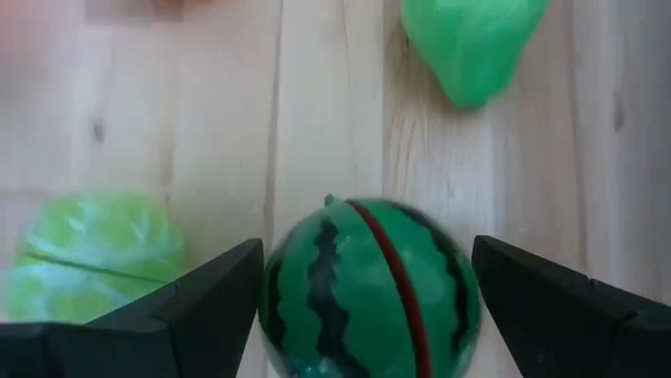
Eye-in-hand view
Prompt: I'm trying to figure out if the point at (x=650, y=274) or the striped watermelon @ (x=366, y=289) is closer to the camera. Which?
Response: the striped watermelon @ (x=366, y=289)

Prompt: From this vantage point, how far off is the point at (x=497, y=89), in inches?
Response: 4.8 in

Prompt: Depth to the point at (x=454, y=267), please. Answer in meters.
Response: 0.083 m

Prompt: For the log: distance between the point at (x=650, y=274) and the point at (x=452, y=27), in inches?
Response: 4.6 in

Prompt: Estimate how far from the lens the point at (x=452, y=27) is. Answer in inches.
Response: 4.2 in

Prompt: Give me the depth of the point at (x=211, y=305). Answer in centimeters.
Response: 7.1 cm

